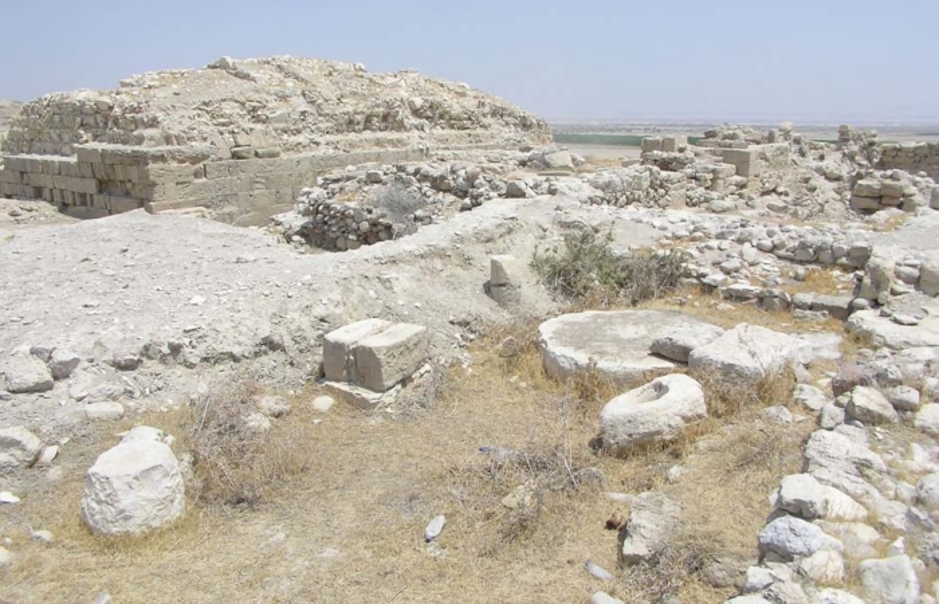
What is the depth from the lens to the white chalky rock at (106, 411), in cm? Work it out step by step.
Edge pixels: (84, 411), (124, 410)
Real span across the view: about 28.6 cm
Span in pixels = sqrt((124 - 84)^2 + (411 - 410)^2) = 40 px
Focal length: about 710 px
Depth = focal length * real span / span in pixels = 710 * 28.6 / 40 = 507.6 cm
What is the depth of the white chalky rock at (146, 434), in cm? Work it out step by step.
Edge pixels: (120, 435), (167, 435)
Real span across the view: about 29.9 cm
Span in pixels = 167 - 120 = 47 px
Depth = focal length * real span / span in pixels = 710 * 29.9 / 47 = 451.7 cm
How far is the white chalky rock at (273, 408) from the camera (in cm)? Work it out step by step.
Edge pixels: (257, 406), (290, 406)
Real span across the view: about 26.0 cm
Span in pixels = 290 - 257 = 33 px
Depth = focal length * real span / span in pixels = 710 * 26.0 / 33 = 559.4 cm
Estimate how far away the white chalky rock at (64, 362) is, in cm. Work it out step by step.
Edge pixels: (47, 362), (80, 362)
Real span across the view: about 24.3 cm
Span in pixels = 80 - 47 = 33 px
Depth = focal length * real span / span in pixels = 710 * 24.3 / 33 = 522.8 cm
